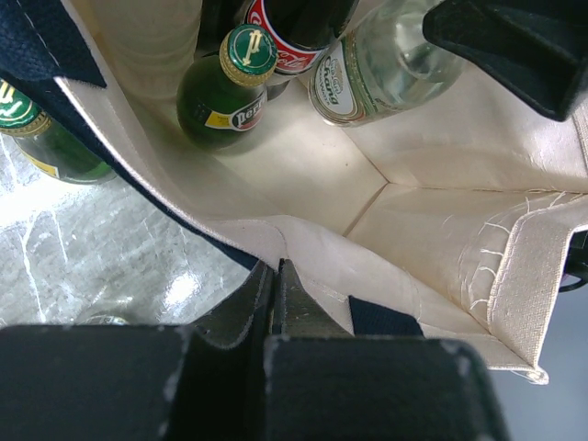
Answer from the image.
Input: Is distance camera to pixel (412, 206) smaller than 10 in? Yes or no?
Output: No
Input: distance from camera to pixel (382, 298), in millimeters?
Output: Roughly 181 mm.
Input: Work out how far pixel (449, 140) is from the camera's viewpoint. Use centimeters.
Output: About 28.6 cm.
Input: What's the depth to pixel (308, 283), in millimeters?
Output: It's roughly 157 mm from the lens.
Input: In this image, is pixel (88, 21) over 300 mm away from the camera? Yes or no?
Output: No
